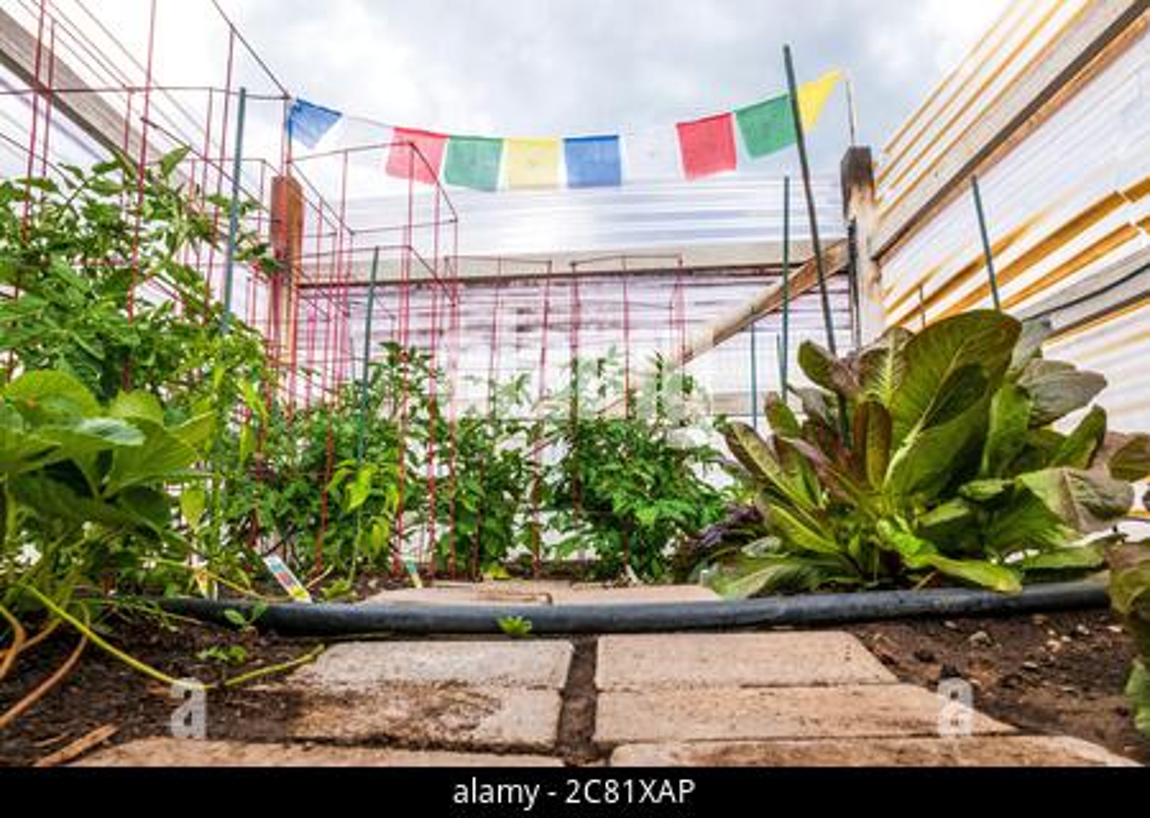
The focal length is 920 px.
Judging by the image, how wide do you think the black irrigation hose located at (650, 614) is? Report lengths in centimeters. About 3.0 centimeters across.
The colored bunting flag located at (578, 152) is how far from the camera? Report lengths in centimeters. I'd estimate 312.7 centimeters.
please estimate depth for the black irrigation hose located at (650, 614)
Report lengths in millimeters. Depth: 1183 millimeters.
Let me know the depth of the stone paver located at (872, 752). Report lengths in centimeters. 73.6 centimeters, roughly.
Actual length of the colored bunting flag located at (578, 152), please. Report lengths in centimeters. About 177.3 centimeters, I think.
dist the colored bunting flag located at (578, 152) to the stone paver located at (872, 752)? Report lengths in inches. About 104.8 inches apart.
